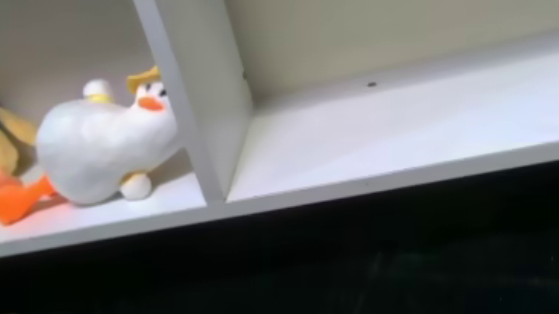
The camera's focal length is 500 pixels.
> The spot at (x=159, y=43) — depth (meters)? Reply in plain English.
The spot at (x=159, y=43) sits about 0.278 metres away.
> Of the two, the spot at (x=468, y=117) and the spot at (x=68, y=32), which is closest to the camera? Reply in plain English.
It looks like the spot at (x=468, y=117) is nearer.
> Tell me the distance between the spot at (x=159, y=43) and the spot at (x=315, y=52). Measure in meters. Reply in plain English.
approx 0.217 metres
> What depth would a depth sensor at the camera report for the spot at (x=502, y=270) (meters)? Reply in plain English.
It's about 0.330 metres away.
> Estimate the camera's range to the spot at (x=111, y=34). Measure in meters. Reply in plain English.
Estimated at 0.442 metres.
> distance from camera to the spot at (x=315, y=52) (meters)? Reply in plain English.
Roughly 0.467 metres from the viewpoint.
